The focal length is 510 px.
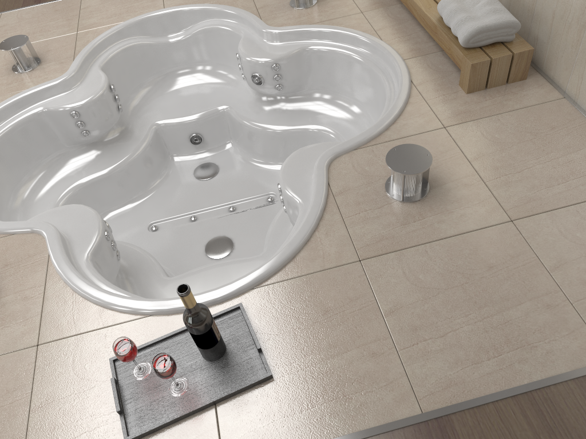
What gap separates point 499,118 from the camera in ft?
6.33

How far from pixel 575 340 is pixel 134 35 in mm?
2612

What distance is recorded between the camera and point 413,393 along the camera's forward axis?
4.19 ft

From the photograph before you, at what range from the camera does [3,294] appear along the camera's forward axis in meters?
1.65

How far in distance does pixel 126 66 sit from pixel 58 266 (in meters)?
1.56

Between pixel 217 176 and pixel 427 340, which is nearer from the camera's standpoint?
pixel 427 340

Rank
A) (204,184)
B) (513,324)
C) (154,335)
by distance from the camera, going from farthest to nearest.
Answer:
(204,184)
(154,335)
(513,324)

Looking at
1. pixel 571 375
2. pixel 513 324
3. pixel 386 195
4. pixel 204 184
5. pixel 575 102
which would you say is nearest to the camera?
pixel 571 375

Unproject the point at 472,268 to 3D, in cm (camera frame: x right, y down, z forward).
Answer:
(53, 14, 150)

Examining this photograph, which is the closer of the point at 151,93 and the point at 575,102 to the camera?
the point at 575,102

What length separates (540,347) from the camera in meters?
1.32

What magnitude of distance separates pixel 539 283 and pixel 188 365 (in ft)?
3.32

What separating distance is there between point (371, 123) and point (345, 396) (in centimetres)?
158

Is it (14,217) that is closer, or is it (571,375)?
(571,375)

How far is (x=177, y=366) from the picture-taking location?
1394 mm

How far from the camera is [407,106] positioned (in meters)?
2.05

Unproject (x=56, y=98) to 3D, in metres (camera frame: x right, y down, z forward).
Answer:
(-1.16, -0.60, 2.50)

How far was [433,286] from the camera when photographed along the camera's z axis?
1.48 m

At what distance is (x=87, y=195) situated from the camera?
8.67ft

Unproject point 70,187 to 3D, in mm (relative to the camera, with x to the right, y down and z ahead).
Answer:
(-1132, -164, 2578)

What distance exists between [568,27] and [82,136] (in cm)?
222

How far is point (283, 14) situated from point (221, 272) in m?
1.45

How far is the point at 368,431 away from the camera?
123 centimetres
